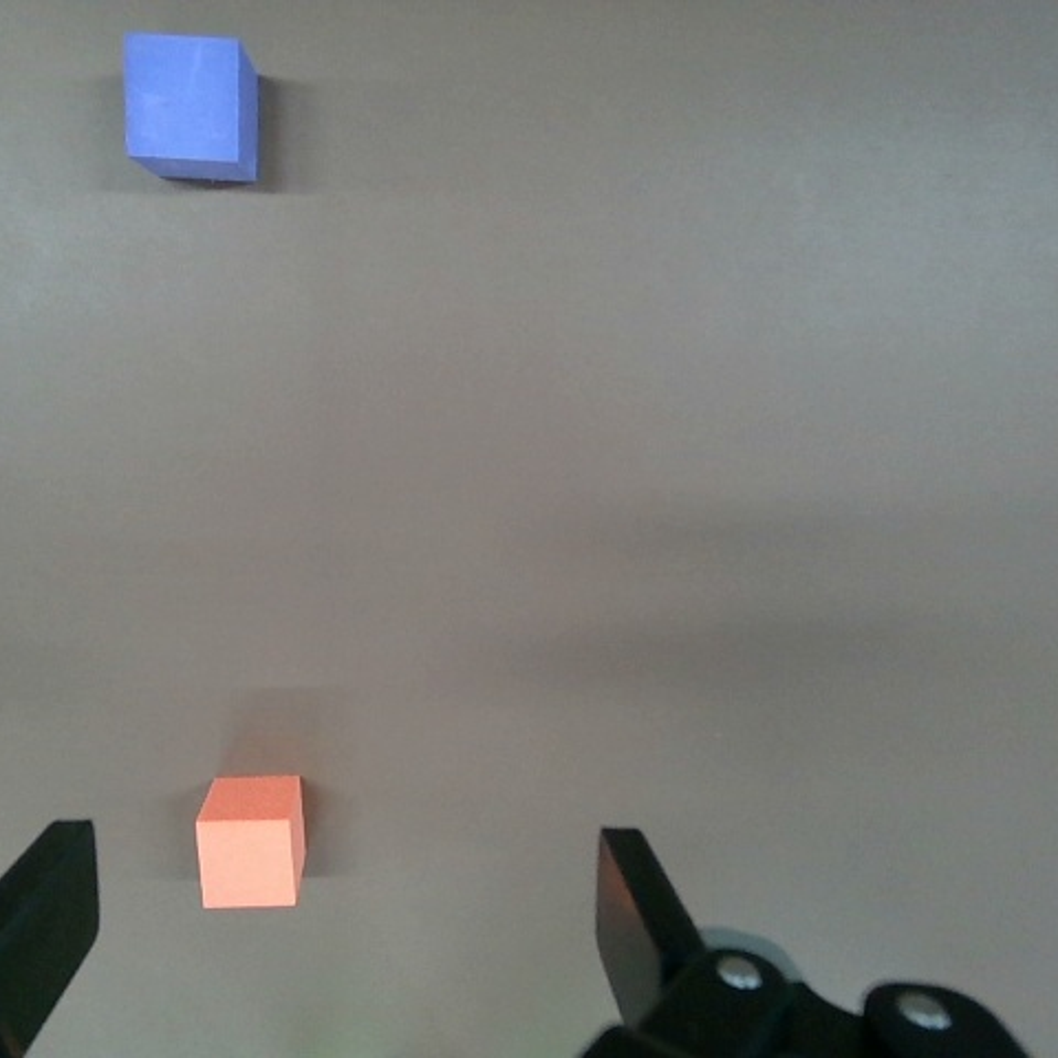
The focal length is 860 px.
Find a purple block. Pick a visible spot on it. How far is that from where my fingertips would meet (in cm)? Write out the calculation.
Where the fingertips would meet: at (355, 843), depth ≈ 16.4 cm
Purple block: at (186, 106), depth ≈ 44.0 cm
Ahead = object depth - fingertip depth = 44.0 - 16.4 = 27.6 cm
Right of the fingertips ≈ -10.6 cm
Down from the fingertips ≈ -28.1 cm
Total distance = sqrt(ahead^2 + right^2 + down^2) = sqrt(27.6^2 + (-10.6)^2 + (-28.1)^2) = 40.8 cm
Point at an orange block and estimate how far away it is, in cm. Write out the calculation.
Location: (247, 838)
Opposite edges: (248, 777), (253, 907)
Size in pixels = sqrt((253 - 248)^2 + (907 - 777)^2) = 130 px
Real size ≈ 8.3 cm
Distance = focal length * real size / size in pixels = 860 * 8.3 / 130 = 54.9 cm
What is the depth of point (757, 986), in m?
0.10
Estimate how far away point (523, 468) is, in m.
0.55
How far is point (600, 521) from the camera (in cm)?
55.6
